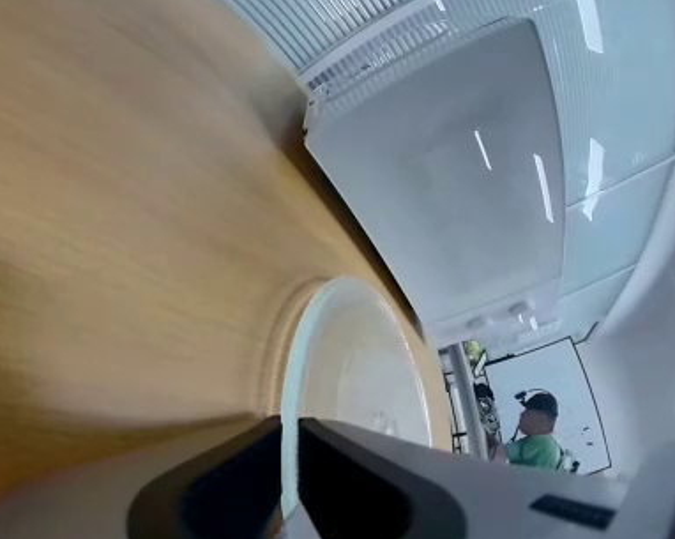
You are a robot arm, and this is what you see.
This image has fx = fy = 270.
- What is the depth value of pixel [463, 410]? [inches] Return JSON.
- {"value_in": 49.0}
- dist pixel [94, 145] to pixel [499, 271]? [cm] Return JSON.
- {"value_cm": 44.3}
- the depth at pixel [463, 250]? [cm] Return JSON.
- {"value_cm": 34.2}
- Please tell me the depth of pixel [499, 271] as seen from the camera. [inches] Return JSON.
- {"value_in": 14.6}
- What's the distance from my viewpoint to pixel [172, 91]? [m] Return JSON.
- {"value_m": 0.134}
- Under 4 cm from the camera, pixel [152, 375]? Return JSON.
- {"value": false}
